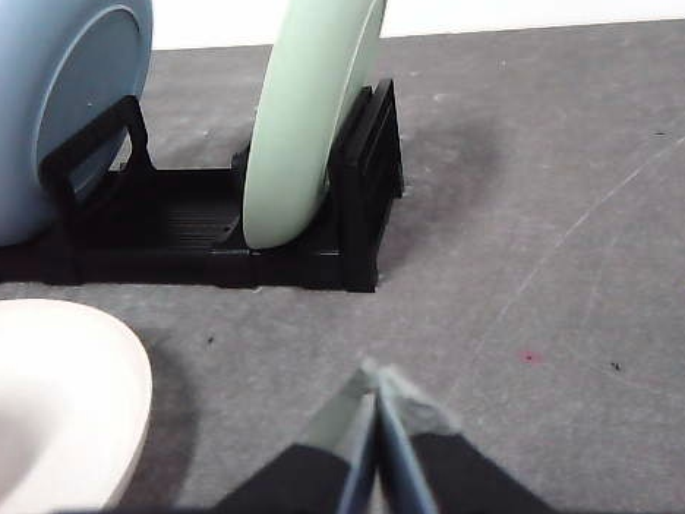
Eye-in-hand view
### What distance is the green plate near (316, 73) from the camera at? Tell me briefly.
Estimated at 273 millimetres.

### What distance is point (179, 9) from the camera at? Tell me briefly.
Estimated at 782 millimetres.

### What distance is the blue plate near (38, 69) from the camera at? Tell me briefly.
Estimated at 325 millimetres.

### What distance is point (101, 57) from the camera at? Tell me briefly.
Estimated at 386 millimetres.

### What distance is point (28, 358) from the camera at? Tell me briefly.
Estimated at 331 millimetres.

